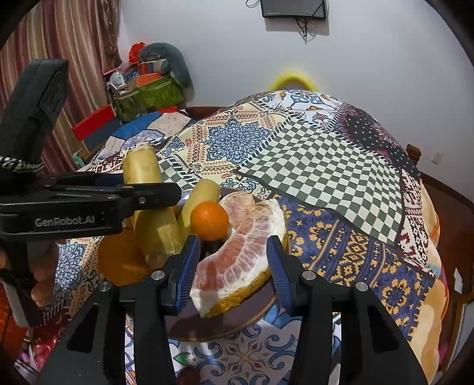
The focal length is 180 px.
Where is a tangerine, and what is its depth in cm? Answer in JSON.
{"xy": [209, 218], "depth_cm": 15.7}
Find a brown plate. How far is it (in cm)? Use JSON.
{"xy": [188, 326], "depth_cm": 11.8}
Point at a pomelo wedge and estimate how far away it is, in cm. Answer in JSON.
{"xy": [233, 273], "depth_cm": 13.5}
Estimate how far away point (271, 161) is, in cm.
28.8
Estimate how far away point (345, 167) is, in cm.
26.0
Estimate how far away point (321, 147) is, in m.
0.292
